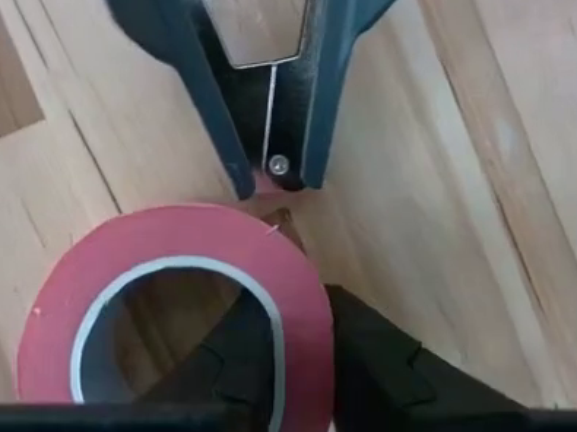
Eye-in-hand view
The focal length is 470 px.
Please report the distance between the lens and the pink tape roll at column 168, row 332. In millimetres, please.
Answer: 110 mm
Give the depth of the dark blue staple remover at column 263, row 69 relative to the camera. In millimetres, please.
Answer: 91 mm
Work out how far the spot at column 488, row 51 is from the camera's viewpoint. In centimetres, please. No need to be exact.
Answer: 11 cm
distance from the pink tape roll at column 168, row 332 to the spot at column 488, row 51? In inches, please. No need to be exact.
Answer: 4 in
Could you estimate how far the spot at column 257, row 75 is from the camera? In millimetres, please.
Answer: 91 mm
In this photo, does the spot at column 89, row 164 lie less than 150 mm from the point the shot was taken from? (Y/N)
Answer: Y
